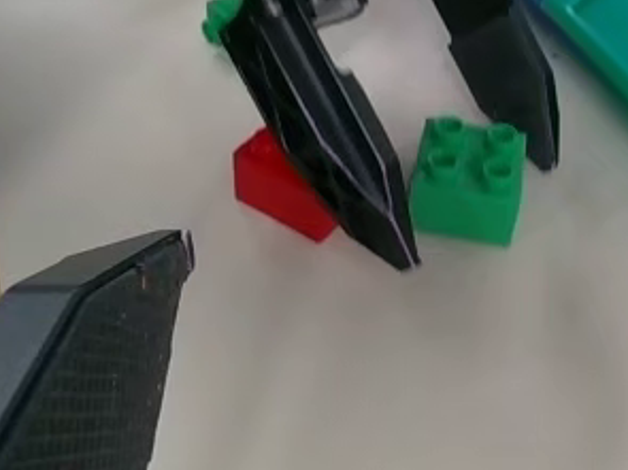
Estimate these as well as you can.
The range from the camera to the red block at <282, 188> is 23 centimeters.
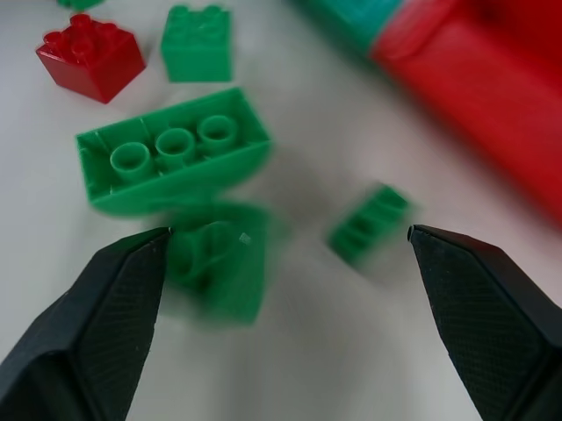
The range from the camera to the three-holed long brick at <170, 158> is 11 centimeters.
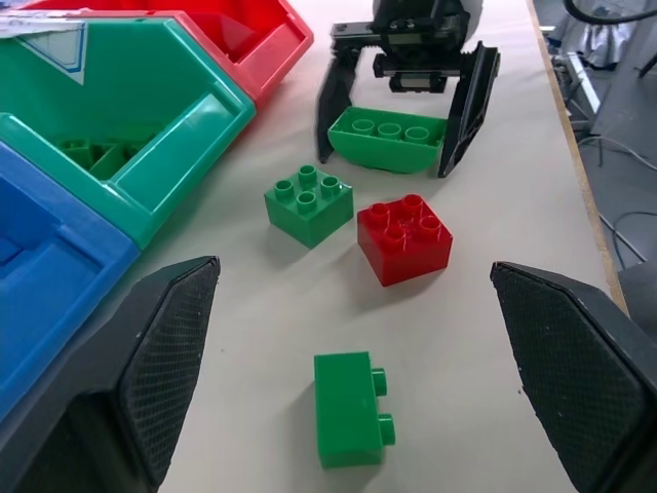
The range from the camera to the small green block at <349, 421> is 13 centimeters.
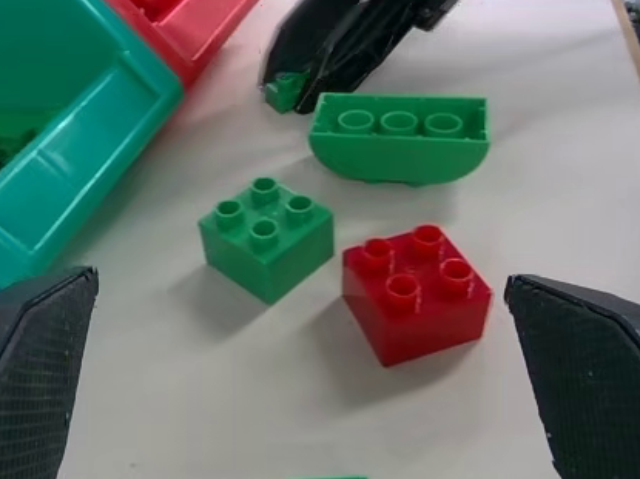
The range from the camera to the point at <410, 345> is 18 centimeters.
